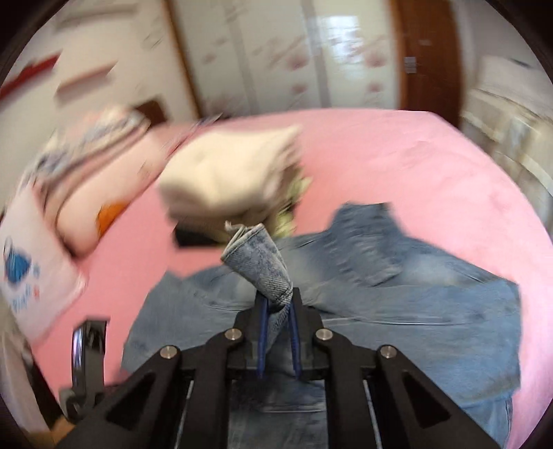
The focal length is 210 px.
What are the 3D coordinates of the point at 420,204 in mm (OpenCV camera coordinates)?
(318, -72, 386)

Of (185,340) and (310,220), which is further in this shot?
(310,220)

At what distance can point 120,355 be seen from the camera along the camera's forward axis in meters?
0.26

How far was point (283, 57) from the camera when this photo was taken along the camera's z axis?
136.5 centimetres

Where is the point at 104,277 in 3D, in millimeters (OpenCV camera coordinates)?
(-469, 111, 429)

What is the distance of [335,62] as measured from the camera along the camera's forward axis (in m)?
1.30

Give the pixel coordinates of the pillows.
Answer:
[69, 193]

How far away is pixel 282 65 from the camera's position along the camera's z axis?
4.680ft

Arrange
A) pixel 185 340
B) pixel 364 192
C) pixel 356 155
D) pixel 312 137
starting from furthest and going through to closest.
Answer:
pixel 312 137 > pixel 356 155 > pixel 364 192 > pixel 185 340

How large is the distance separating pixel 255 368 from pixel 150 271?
0.45 meters

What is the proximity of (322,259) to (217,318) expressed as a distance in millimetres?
185

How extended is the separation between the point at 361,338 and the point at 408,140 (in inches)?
29.75

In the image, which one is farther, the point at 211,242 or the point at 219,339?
the point at 211,242

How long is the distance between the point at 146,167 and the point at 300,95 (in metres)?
1.54

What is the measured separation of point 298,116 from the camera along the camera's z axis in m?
1.08

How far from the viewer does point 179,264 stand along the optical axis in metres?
0.41

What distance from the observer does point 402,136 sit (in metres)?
0.67

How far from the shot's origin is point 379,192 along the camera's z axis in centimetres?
44.5
